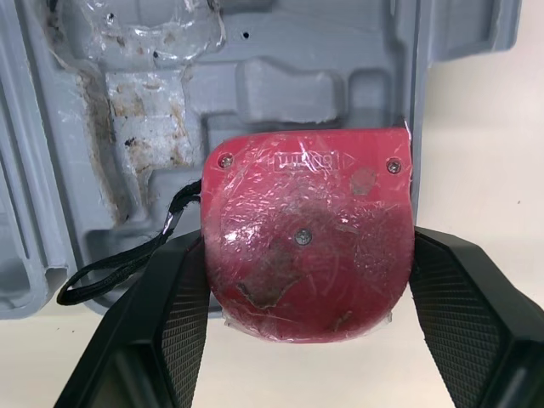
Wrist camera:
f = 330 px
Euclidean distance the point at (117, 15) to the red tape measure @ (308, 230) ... 0.092 metres.
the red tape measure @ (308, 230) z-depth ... 0.088 metres.
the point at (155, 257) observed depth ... 0.080 metres.
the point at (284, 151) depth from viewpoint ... 0.090 metres.
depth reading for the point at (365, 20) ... 0.104 metres.
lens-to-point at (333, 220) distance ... 0.088 metres.
